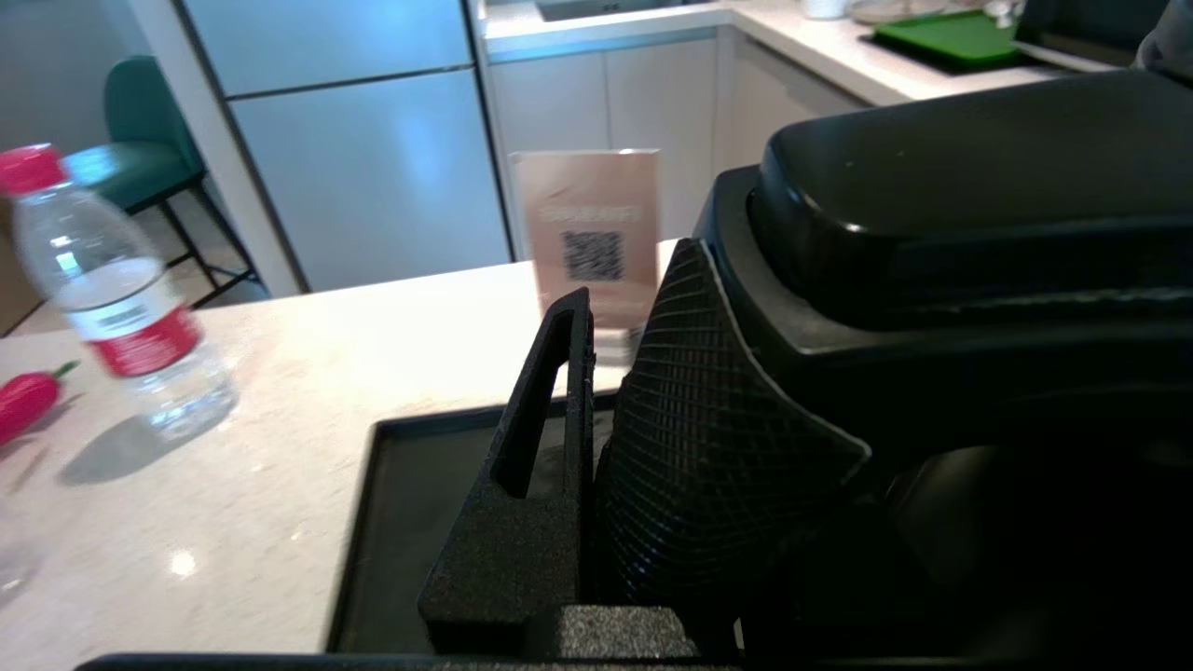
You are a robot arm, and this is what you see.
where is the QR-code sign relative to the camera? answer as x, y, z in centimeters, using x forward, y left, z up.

[46.4, 0.1, 6.3]

